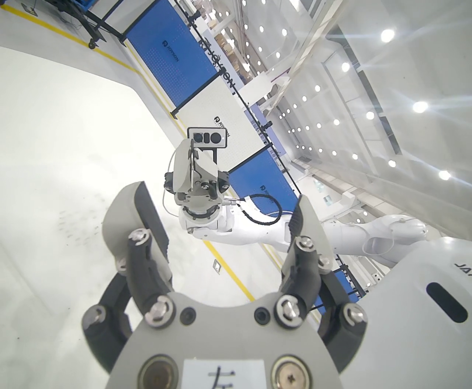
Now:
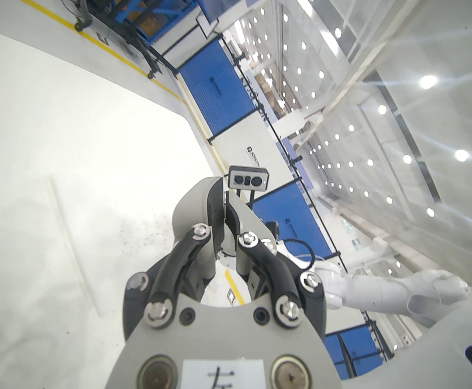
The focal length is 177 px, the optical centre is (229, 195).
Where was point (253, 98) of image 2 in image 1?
[215, 62]
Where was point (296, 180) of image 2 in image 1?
[267, 147]
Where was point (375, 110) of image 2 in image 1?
[339, 68]
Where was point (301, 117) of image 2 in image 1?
[268, 80]
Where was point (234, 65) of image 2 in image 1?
[189, 26]
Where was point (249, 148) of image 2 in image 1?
[216, 118]
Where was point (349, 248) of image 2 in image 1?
[322, 205]
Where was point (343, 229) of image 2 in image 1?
[316, 189]
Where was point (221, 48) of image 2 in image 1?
[171, 7]
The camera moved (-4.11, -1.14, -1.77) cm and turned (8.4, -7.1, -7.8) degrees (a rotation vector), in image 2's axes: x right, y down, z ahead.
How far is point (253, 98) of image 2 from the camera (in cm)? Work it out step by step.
In image 1: (215, 62)
Lens distortion: small
With the camera's turn undone = (215, 62) rotated by (-8.4, 7.1, 7.8) degrees = (252, 99)
Disparity in x = 252 − 253 = -1 px, too small to triangulate
Depth by eye ≈ 328.3 cm
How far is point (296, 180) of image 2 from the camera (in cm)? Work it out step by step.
In image 1: (267, 147)
Lens distortion: small
With the camera's turn undone = (267, 147) rotated by (-8.4, 7.1, 7.8) degrees = (294, 180)
Disparity in x = 294 − 296 = -2 px, too small to triangulate
Depth by eye ≈ 325.6 cm
